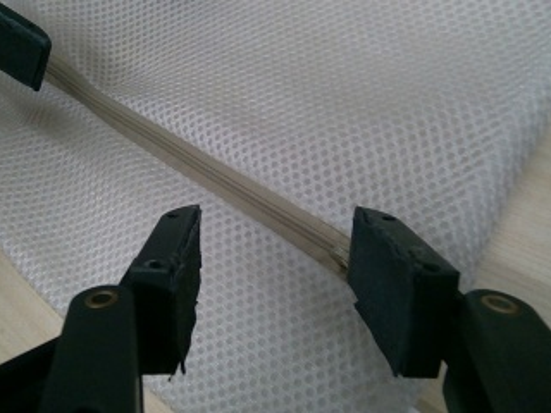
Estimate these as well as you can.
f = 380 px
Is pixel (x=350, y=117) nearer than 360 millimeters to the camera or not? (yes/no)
Yes
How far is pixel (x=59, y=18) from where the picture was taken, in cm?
20.2
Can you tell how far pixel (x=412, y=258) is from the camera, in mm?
75
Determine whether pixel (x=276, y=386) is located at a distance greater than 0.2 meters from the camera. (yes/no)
No
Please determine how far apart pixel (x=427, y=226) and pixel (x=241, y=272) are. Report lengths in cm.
7.1
